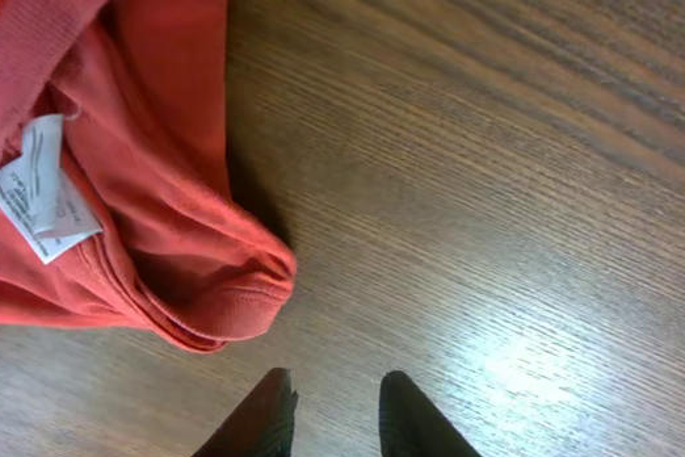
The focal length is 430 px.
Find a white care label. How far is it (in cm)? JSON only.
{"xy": [40, 191], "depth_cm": 15.4}
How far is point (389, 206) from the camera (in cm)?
17.1
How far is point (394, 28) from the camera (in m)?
0.149
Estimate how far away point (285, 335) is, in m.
0.198
